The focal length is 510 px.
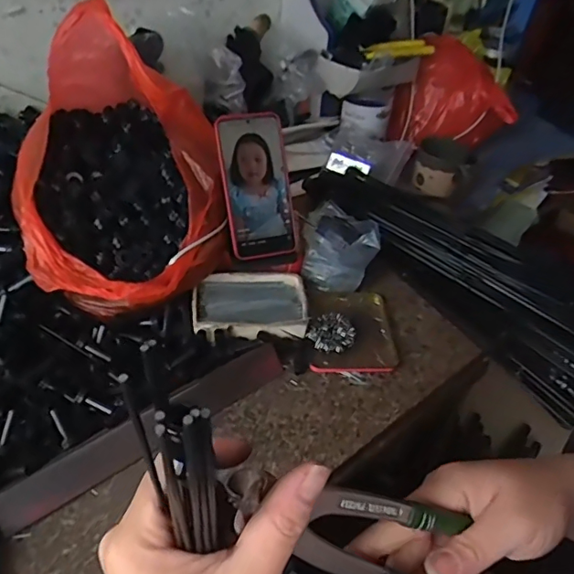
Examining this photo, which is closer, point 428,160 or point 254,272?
point 254,272

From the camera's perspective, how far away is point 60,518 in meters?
0.439

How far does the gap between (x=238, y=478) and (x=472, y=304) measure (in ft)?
1.558

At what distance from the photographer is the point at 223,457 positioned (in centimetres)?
24.2

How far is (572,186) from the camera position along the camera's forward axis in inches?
52.10

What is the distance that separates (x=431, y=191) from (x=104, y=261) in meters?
0.597

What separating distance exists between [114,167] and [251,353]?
25.7cm

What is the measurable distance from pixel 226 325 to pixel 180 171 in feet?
0.609

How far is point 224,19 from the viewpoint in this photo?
2.938 ft

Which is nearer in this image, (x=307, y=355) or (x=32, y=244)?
(x=32, y=244)

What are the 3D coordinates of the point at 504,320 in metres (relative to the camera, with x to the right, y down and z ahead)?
(0.258, 0.040, 0.606)

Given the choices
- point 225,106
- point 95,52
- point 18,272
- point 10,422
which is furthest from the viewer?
point 225,106

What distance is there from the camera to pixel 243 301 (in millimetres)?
605

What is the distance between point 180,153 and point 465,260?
37.4 cm

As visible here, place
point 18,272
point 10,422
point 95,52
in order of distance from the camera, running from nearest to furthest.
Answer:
1. point 10,422
2. point 18,272
3. point 95,52

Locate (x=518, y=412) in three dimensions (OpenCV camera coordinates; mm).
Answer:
(627, 341, 1379)

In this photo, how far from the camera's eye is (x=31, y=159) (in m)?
0.541

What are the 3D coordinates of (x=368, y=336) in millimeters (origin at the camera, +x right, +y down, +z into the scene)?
(96, 59, 601)

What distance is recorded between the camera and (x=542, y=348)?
0.583 metres

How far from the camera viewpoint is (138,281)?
52.8 centimetres

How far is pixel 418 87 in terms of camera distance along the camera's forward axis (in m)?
0.976

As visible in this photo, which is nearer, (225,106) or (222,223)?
(222,223)

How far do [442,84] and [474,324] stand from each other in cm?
52.9
